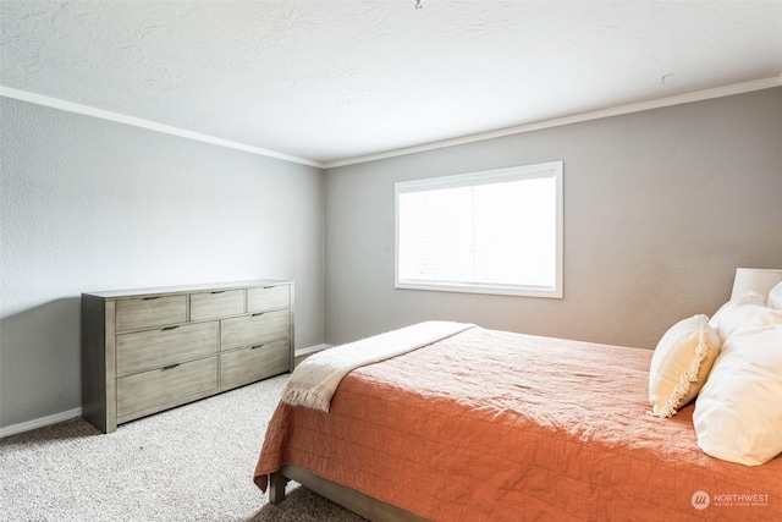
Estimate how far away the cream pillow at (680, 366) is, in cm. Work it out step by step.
Edge pixels: (704, 314), (656, 416)
Physical span ≈ 42.2 cm
Apparent span = √((704 − 656)² + (416 − 314)²) = 113 px
Focal length ≈ 400 px
Depth = focal length × physical span ÷ apparent span = 400 × 42.2 ÷ 113 = 149.4 cm
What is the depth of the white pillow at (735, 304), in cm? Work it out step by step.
Edge pixels: (713, 330), (758, 292)
Physical span ≈ 26.8 cm
Apparent span = √((758 − 713)² + (330 − 292)²) = 59 px
Depth = focal length × physical span ÷ apparent span = 400 × 26.8 ÷ 59 = 181.7 cm
